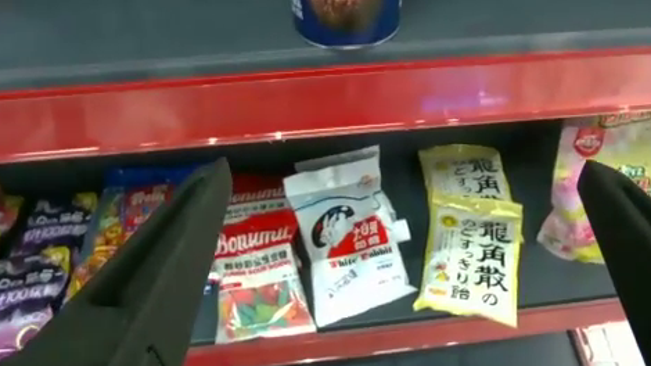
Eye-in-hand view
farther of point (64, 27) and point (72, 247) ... Point (72, 247).
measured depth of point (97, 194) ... 76.0 cm.
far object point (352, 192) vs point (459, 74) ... Point (352, 192).
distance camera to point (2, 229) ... 71.6 cm.
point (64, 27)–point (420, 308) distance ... 47.9 cm.
